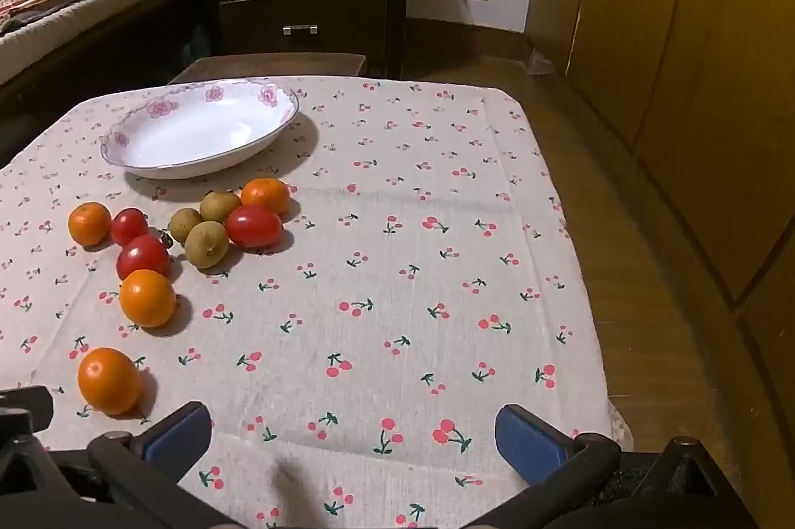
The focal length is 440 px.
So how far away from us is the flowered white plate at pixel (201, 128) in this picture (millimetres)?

About 390 mm from the camera.

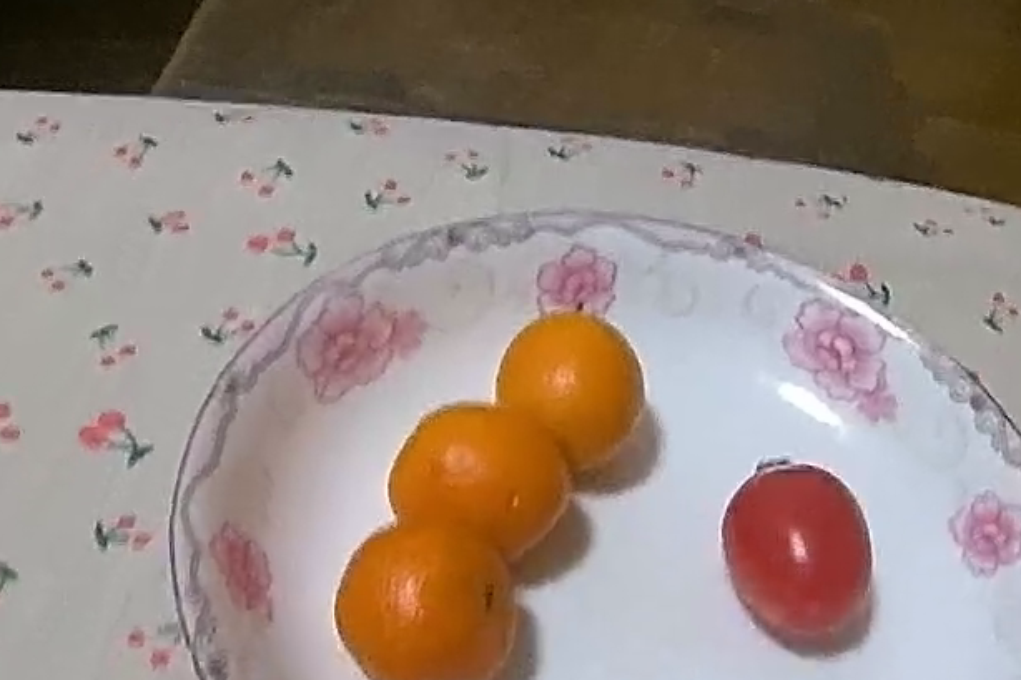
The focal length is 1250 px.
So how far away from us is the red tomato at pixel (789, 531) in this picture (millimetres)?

About 244 mm from the camera.

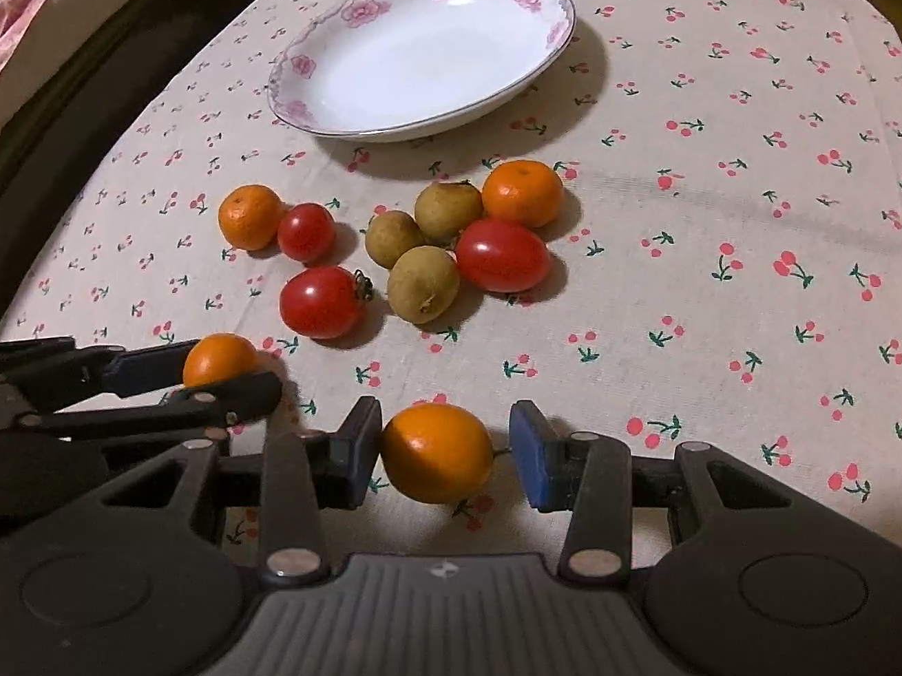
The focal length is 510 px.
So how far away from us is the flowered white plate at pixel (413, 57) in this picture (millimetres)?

About 306 mm from the camera.

